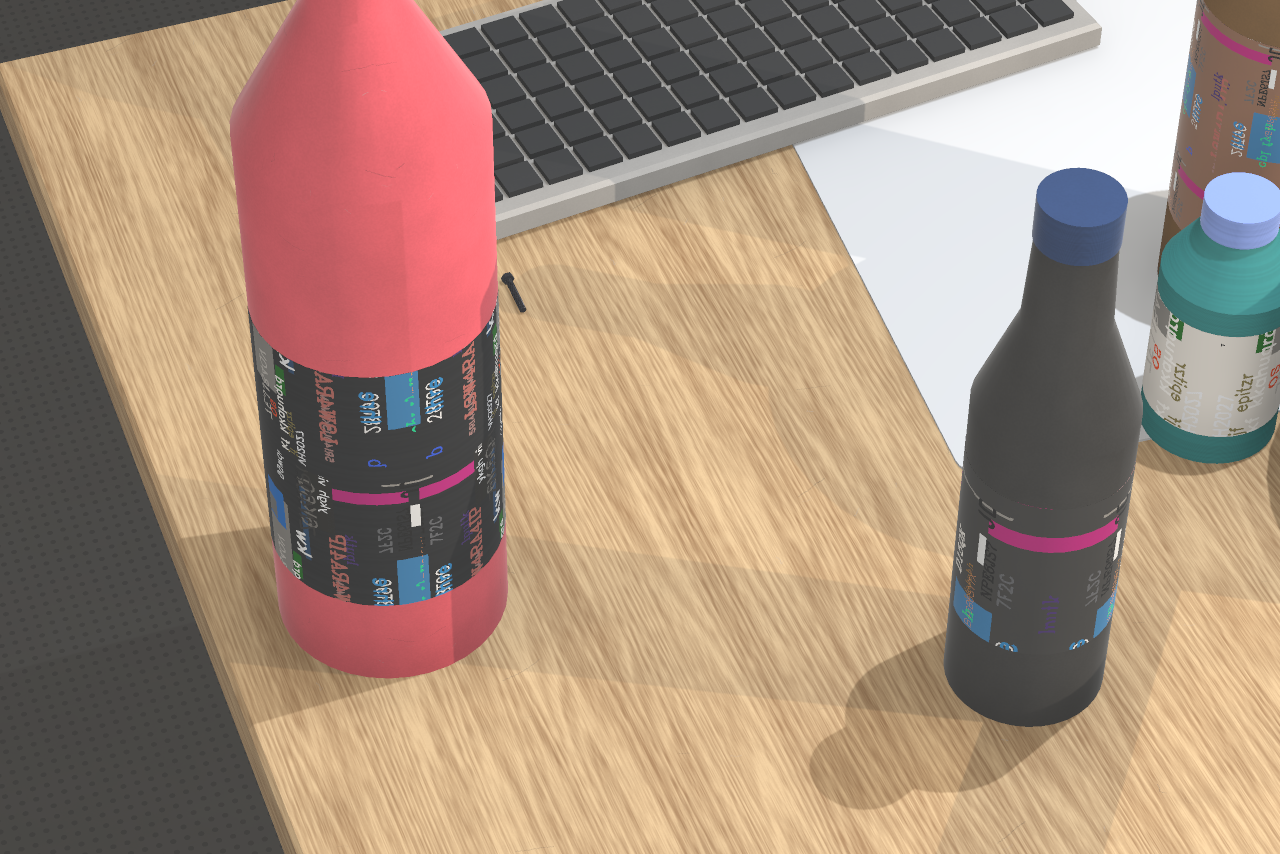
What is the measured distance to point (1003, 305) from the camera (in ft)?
4.642

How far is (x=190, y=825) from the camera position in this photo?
2.114 metres

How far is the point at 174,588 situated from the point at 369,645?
1027 mm

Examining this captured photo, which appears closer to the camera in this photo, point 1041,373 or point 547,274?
point 1041,373

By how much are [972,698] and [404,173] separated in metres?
0.309

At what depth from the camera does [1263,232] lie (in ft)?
4.205

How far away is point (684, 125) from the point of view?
147.2cm

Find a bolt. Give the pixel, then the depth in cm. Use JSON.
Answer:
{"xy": [513, 290], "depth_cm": 141.7}

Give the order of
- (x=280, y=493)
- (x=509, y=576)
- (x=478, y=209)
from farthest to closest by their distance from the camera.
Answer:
(x=509, y=576) > (x=280, y=493) > (x=478, y=209)

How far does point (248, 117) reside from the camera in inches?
44.04

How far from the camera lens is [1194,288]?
1296mm

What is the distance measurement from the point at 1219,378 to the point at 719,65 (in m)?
0.302

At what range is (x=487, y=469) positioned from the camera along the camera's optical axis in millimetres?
1223

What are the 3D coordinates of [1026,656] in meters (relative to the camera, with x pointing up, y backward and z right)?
(-0.083, -1.224, 0.140)

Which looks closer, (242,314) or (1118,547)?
(1118,547)

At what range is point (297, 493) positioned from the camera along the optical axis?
121.3 centimetres

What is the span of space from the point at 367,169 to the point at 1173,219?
1.394ft

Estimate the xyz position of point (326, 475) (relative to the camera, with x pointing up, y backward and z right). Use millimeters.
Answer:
(-17, -1196, -111)
